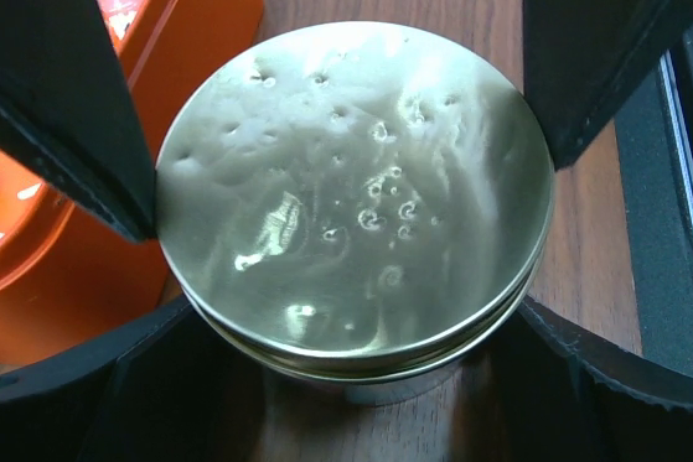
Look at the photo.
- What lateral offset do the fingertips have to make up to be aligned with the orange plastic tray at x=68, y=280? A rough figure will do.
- Left 67 millimeters
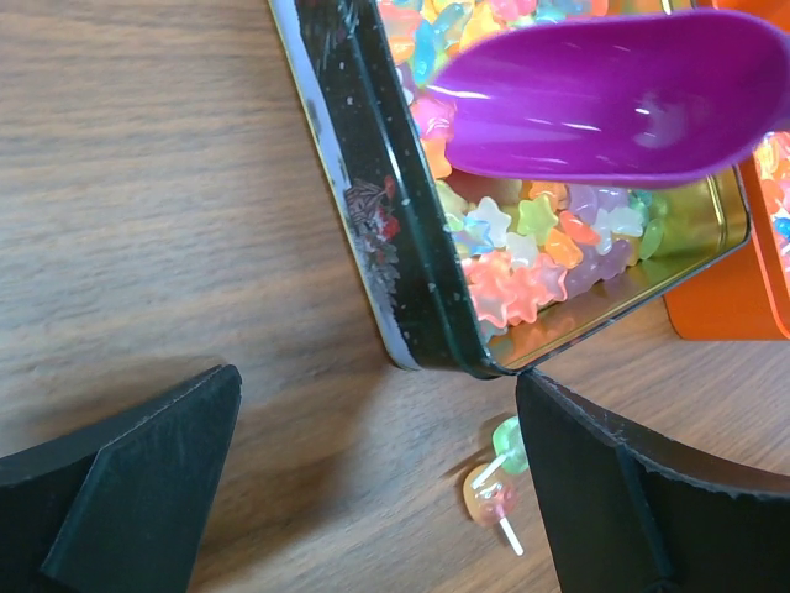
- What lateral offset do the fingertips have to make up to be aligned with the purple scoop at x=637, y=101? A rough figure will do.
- Right 96 millimeters
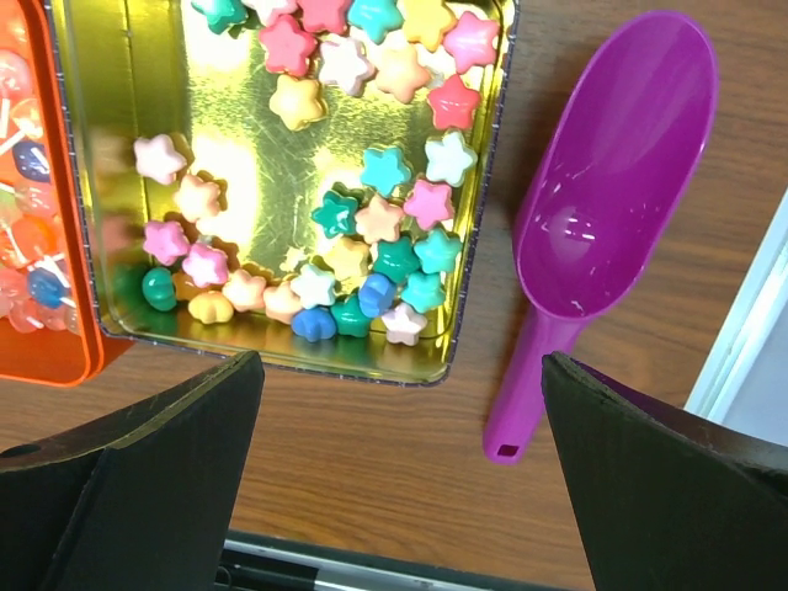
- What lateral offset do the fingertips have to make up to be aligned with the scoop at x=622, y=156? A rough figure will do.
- Right 93 millimeters
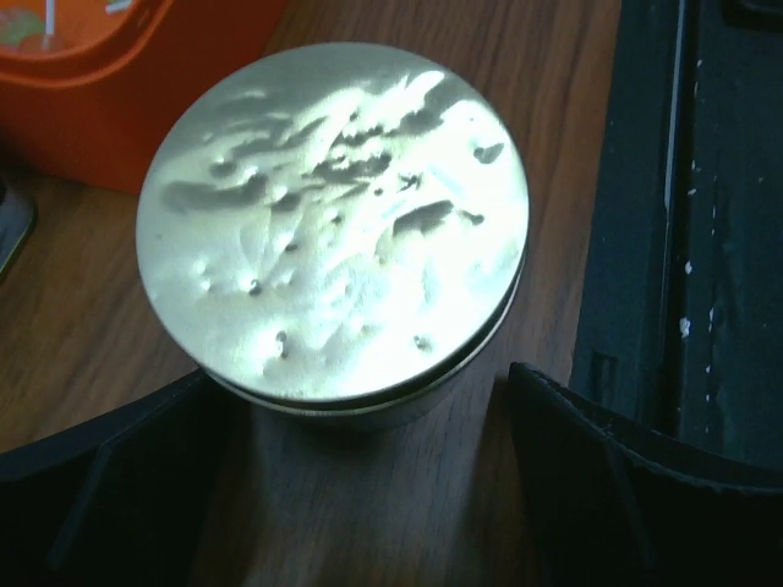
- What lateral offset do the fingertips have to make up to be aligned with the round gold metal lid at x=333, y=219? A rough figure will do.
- Left 5 millimeters
